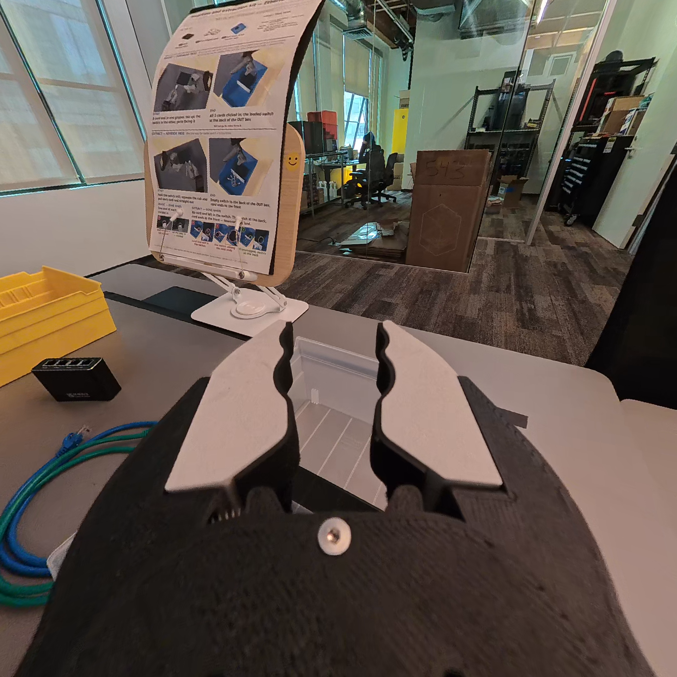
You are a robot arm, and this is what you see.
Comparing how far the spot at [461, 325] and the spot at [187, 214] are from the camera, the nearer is the spot at [187, 214].
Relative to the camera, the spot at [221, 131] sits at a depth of 0.44 m.
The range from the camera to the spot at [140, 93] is 2.70 m.
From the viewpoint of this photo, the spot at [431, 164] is 2.30 m away.
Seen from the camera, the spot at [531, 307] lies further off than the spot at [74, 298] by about 1.59 m.
